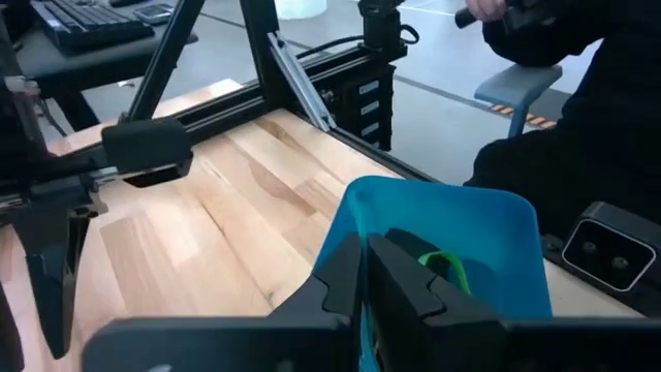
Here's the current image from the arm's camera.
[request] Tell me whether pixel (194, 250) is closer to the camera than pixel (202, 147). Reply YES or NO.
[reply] YES
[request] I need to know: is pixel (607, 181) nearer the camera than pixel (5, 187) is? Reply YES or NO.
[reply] NO
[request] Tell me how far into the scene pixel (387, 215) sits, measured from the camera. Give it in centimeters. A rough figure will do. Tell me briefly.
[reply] Its depth is about 27 cm.
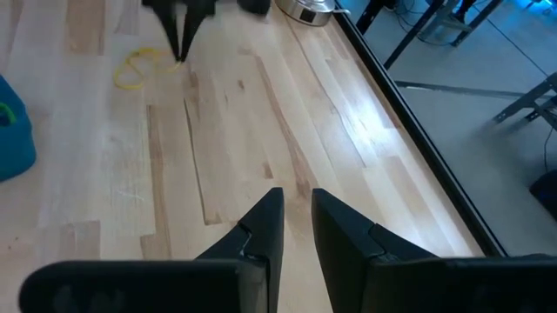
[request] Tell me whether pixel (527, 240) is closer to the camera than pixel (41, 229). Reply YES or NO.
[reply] NO
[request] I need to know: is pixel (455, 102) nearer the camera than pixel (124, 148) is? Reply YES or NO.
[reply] NO
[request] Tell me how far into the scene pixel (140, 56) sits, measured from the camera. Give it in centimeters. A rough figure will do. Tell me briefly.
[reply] Its depth is about 37 cm.
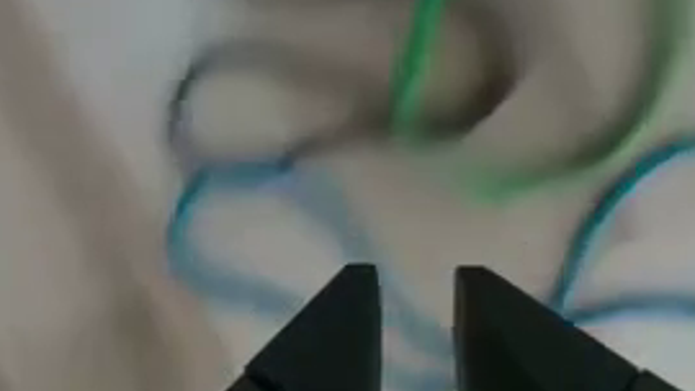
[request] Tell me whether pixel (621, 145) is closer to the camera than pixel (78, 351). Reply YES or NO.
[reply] YES
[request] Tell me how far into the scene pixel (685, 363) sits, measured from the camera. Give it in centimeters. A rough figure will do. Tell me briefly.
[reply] Its depth is about 18 cm.
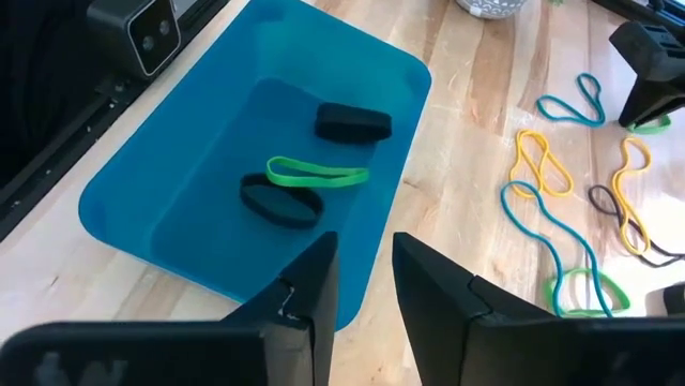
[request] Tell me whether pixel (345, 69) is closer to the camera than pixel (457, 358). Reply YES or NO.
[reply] NO
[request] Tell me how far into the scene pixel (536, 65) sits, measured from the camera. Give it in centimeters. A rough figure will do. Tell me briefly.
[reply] Its depth is about 38 cm.
